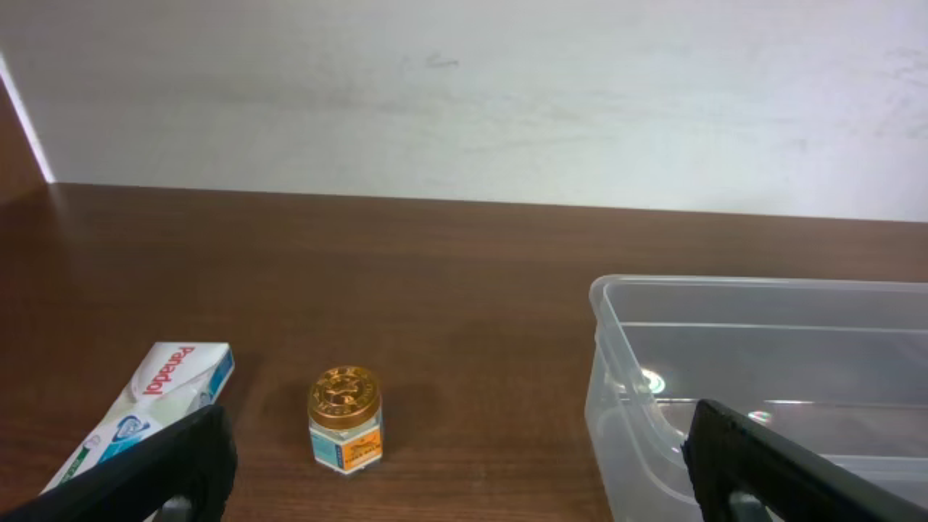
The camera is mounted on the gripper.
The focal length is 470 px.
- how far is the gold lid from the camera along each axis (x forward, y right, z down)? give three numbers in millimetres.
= 262, -68, 71
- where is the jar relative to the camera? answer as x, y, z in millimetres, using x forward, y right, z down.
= 251, -65, 84
